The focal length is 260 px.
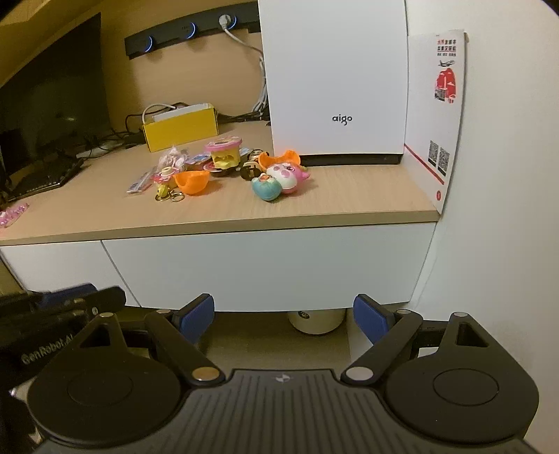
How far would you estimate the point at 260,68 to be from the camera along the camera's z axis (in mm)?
633

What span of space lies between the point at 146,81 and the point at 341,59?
69.0cm

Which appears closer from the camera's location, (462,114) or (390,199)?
(462,114)

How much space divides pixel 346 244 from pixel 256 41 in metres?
0.647

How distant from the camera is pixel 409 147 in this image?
13.38 inches

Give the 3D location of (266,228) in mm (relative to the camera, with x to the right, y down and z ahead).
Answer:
(-20, -14, 300)

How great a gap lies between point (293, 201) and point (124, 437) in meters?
0.295

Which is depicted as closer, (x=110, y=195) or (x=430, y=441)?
(x=430, y=441)

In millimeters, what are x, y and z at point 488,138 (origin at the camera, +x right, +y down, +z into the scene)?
(178, -89, 161)

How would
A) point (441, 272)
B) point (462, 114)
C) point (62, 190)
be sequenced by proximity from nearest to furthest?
1. point (462, 114)
2. point (441, 272)
3. point (62, 190)

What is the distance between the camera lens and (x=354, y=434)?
39mm

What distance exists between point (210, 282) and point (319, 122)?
27.9 centimetres

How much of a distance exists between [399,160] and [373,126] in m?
0.074

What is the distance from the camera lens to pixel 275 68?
11.87 inches

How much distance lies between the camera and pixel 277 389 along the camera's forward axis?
5.3 cm

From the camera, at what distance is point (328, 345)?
0.974 m

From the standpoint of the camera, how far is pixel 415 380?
0.052 m

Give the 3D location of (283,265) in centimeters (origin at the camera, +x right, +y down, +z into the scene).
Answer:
(0.0, 3.2, 33.3)

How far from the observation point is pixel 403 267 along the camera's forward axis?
1.081 ft

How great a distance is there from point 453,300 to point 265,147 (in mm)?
424

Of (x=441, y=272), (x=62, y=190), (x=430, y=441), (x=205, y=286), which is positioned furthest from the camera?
(x=62, y=190)

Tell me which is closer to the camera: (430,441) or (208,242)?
(430,441)

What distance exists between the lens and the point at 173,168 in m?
0.398
